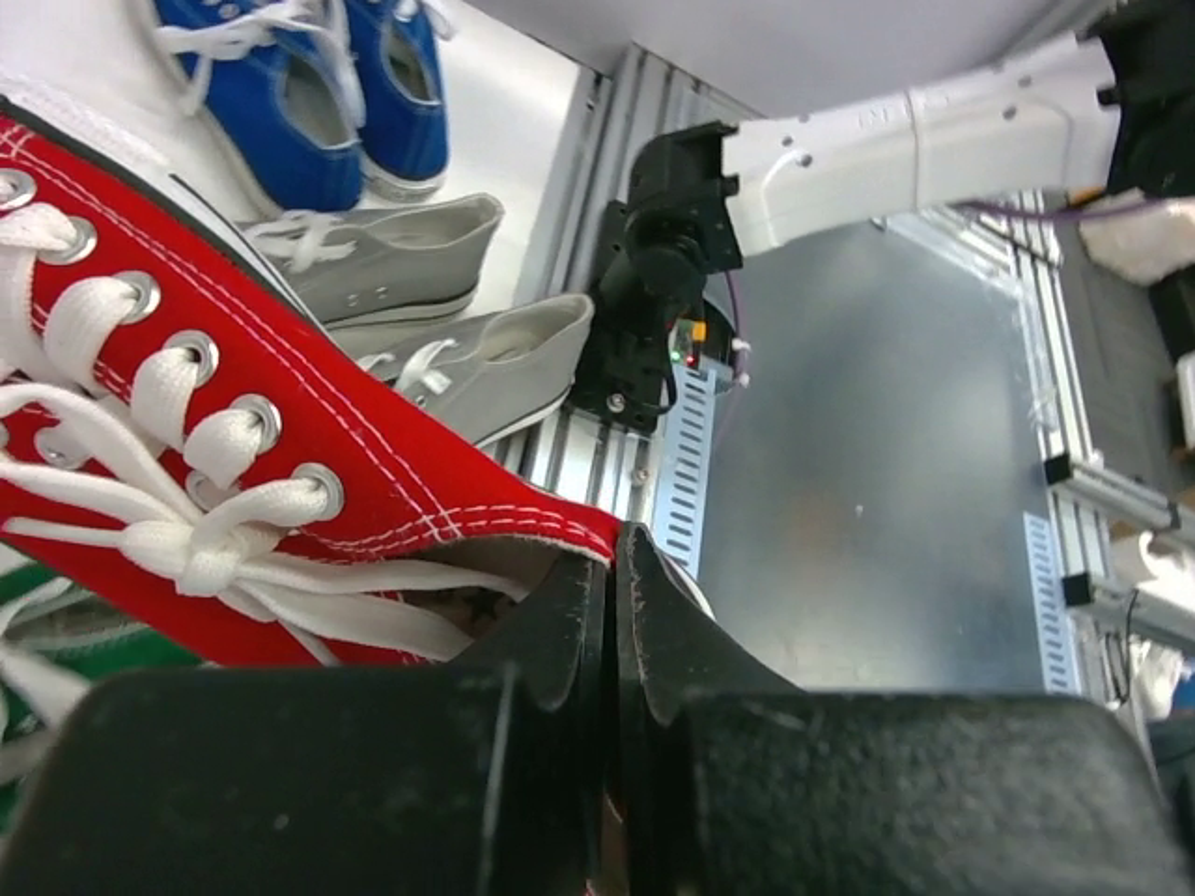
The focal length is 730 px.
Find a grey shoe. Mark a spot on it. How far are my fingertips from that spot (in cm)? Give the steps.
Where the fingertips would meet: at (611, 543), depth ≈ 14.9 cm
Grey shoe: at (363, 266), depth ≈ 40.0 cm
Ahead = object depth − fingertip depth = 40.0 − 14.9 = 25.1 cm
Right of the fingertips ≈ -13.5 cm
Down from the fingertips ≈ -12.0 cm
Total distance = √(ahead² + right² + down²) = √(25.1² + (-13.5)² + (-12.0)²) = 30.9 cm
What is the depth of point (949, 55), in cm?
65.5
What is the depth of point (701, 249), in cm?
43.7
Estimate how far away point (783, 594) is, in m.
0.520
